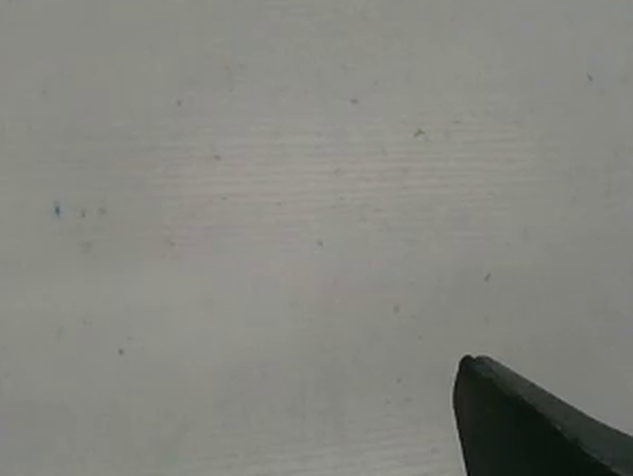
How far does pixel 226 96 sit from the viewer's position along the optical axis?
0.350m

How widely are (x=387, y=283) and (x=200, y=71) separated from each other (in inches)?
4.78

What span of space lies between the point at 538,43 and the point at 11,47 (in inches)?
9.10

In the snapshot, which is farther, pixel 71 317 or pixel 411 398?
pixel 411 398

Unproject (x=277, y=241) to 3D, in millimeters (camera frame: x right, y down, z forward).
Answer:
(-17, 1, 353)

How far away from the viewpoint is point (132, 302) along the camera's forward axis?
33.9 centimetres

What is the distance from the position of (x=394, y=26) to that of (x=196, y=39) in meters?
0.087

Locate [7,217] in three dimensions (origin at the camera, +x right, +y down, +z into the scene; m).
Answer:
(-0.126, -0.008, 0.329)

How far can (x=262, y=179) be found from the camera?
1.156 feet

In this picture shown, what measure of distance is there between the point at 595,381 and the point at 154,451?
0.199 meters

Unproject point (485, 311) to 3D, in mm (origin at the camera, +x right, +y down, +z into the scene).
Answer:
(74, 32, 372)

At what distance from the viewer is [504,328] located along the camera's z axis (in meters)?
0.374

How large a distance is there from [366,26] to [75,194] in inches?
5.71

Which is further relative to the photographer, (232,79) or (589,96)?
(589,96)

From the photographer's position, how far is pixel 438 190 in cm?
36.9

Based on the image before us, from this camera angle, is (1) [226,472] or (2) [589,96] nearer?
(1) [226,472]

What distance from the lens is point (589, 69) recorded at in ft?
1.268

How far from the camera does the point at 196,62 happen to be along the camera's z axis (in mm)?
348

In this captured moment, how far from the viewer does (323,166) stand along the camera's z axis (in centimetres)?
35.8

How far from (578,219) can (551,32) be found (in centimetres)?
8.6

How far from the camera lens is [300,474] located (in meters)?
0.353
